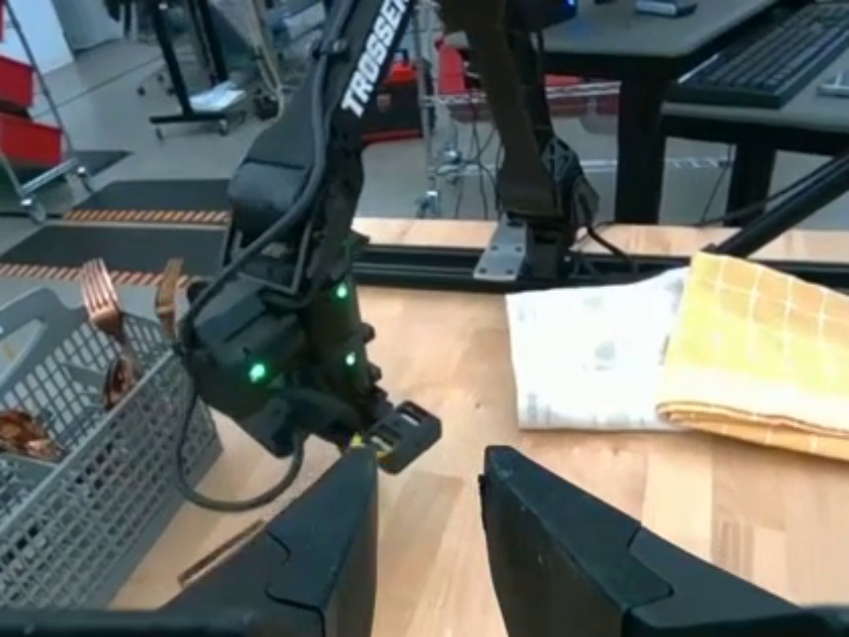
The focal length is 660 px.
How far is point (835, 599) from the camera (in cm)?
41.9
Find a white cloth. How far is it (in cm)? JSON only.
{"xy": [587, 331], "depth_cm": 62.7}
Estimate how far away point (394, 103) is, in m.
3.632
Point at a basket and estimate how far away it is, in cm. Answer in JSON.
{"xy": [19, 533], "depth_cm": 43.2}
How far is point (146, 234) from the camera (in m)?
3.247
